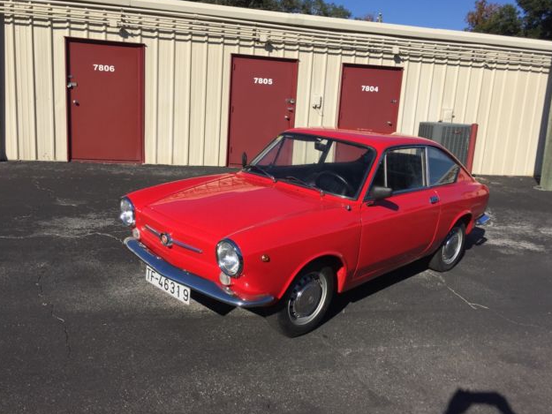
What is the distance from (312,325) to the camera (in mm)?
3888

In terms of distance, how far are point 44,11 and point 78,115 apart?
204cm

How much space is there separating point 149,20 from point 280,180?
23.5ft

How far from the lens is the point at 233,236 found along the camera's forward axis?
3.29m

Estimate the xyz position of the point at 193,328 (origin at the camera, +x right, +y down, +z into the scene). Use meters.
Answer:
(-0.63, 0.94, 3.85)

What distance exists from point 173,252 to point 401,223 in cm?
197

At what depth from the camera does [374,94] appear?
11.7 metres

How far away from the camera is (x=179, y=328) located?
151 inches

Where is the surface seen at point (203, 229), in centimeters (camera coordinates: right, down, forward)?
(-50, 15, 348)

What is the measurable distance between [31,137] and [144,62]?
275 centimetres

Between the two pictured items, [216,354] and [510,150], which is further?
[510,150]

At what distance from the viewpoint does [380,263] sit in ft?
14.1

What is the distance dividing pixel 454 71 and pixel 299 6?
2155cm

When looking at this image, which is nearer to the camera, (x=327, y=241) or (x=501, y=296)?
(x=327, y=241)

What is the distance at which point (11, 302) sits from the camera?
410cm

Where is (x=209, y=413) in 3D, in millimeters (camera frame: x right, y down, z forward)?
(-380, 1186, 2869)

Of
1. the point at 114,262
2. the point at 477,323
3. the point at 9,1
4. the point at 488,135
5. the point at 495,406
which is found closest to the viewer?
the point at 495,406

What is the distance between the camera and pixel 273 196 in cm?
409

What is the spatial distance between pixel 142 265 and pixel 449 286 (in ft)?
10.4

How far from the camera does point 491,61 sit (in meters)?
12.1

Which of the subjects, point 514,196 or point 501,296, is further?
point 514,196

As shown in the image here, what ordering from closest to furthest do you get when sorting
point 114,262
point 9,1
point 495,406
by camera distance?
point 495,406
point 114,262
point 9,1

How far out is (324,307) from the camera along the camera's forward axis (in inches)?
154
